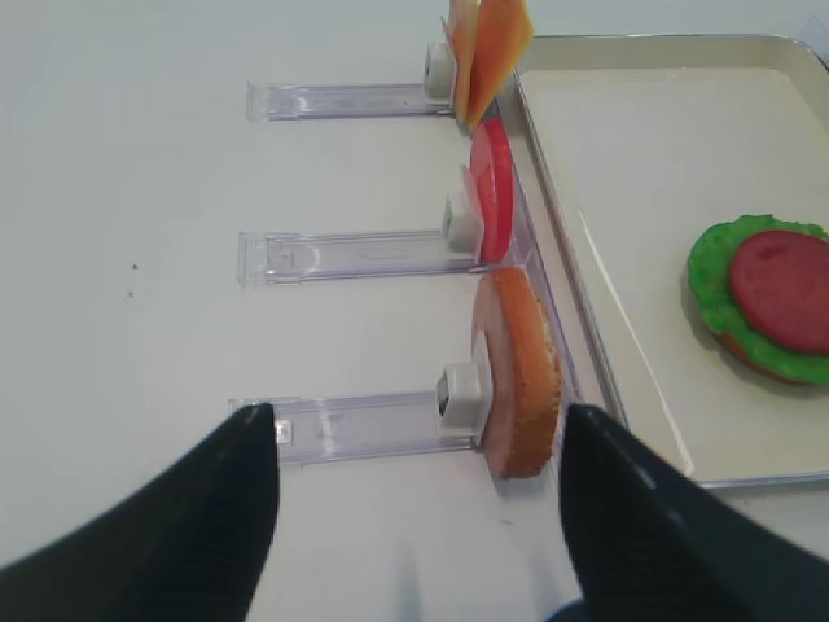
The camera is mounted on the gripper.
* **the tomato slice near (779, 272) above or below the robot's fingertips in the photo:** above
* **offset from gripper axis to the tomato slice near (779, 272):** right 21.1 cm, then down 5.9 cm
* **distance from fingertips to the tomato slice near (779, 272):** 32.6 cm
